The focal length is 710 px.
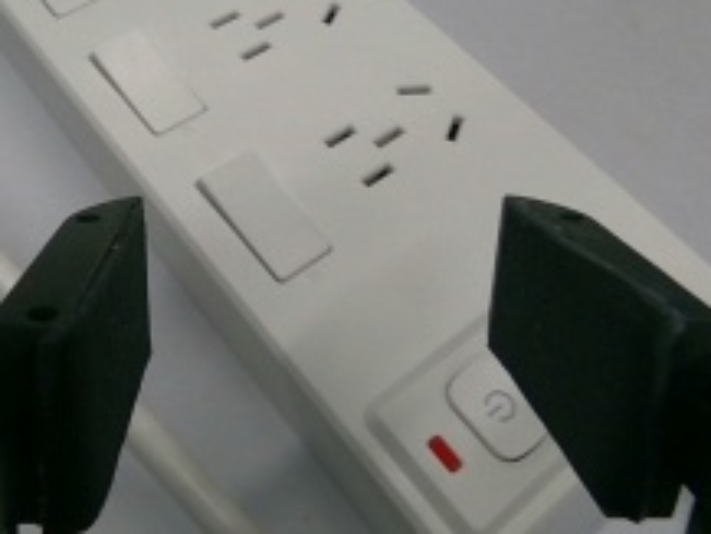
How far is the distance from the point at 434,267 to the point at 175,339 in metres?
0.059

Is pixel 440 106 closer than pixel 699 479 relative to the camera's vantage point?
No

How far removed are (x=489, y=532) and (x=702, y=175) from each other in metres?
0.124

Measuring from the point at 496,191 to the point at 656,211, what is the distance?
0.059 m

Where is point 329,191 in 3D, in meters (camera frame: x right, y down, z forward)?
(-0.006, -0.016, 0.150)

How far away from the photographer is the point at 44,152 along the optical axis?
173 mm

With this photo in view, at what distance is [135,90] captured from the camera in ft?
0.508

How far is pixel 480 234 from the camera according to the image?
0.150m

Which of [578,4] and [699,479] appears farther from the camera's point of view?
[578,4]

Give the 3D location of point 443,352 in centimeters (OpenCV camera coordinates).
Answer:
(1.6, 1.6, 13.6)

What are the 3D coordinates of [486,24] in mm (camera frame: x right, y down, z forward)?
(38, -73, 216)

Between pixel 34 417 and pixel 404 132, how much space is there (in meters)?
0.110

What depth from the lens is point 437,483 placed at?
0.124 metres

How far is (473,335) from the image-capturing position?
0.138 metres

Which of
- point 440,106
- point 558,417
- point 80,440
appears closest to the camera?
point 80,440

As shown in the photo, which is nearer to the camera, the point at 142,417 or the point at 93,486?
the point at 93,486

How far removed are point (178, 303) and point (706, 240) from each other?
133 mm

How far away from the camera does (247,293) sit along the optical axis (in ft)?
0.448

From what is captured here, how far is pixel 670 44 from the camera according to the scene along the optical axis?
8.77 inches

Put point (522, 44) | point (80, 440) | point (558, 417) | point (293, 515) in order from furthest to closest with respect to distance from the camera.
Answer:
point (522, 44) > point (293, 515) > point (558, 417) > point (80, 440)

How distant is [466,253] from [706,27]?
13.7 cm

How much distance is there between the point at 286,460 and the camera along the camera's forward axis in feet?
0.484

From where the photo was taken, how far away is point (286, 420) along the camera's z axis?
0.150 meters
